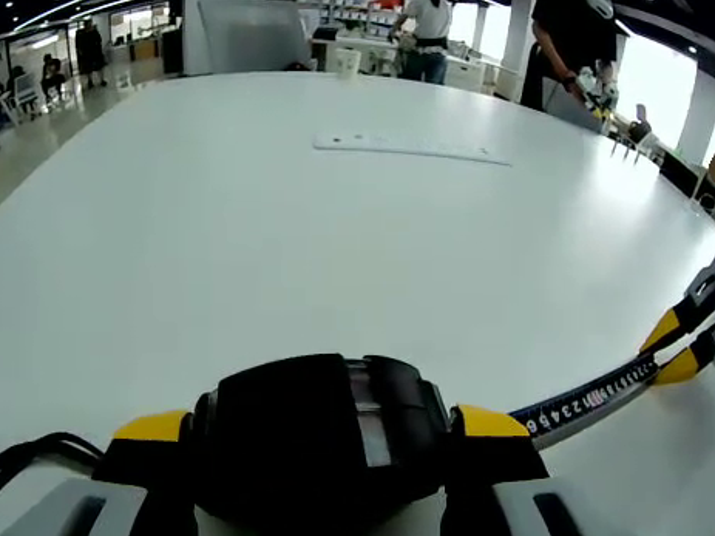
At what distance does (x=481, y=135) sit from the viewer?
21.86 inches

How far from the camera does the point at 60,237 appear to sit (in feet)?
0.714

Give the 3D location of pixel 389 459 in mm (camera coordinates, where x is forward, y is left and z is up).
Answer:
(67, -8, -45)

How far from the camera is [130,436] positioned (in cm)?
7.2

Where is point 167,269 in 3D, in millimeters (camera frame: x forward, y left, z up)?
(211, 138, -2)

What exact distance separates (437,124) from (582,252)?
14.34 inches

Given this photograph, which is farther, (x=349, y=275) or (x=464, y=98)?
(x=464, y=98)

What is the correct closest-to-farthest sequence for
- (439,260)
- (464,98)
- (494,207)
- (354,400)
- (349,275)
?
(354,400) < (349,275) < (439,260) < (494,207) < (464,98)

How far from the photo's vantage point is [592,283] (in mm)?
267

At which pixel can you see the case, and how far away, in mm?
(312,442), 67 mm

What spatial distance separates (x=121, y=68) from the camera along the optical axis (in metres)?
3.535

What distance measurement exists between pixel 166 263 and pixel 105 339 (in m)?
0.076

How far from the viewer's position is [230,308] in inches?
7.73

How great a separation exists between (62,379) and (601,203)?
696 mm

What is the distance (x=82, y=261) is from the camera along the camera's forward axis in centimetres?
20.1

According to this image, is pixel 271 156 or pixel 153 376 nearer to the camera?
pixel 153 376

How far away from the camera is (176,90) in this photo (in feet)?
2.070

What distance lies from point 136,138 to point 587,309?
2.012ft
